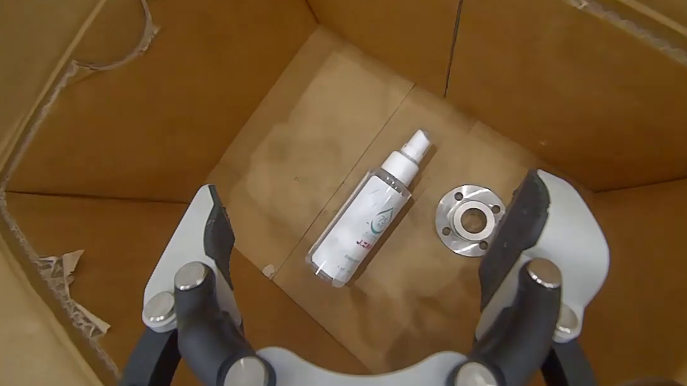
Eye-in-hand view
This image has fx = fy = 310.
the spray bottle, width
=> Just about 1.6 inches.
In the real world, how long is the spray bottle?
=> It measures roughly 5.4 inches.
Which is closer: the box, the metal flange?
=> Should be the box.
